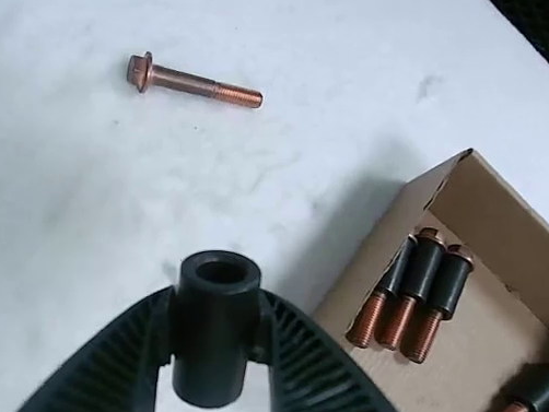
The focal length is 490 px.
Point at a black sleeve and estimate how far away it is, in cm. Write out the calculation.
Pixel: (214, 330)
Opposite edges: (212, 408), (219, 251)
Size in the image = sqrt((219 - 212)^2 + (408 - 251)^2) = 157 px
Physical size ≈ 4.2 cm
Depth = focal length * physical size / size in the image = 490 * 4.2 / 157 = 13.1 cm
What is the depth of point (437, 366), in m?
0.27
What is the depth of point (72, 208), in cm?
22.4
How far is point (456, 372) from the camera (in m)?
0.27
